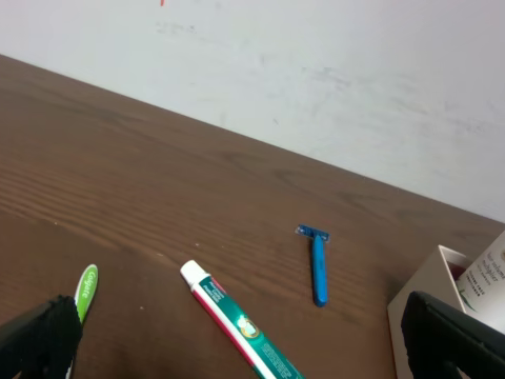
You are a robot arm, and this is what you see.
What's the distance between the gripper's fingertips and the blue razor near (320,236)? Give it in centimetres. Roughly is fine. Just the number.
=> 33
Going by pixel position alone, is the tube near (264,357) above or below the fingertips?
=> below
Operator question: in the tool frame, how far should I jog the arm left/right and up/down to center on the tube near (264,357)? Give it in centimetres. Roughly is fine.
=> right: 2, down: 15
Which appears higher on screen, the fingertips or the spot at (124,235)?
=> the spot at (124,235)
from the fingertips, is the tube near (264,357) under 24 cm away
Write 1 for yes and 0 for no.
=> 1
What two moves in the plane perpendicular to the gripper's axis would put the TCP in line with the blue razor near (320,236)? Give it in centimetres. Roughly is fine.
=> right: 10, down: 16
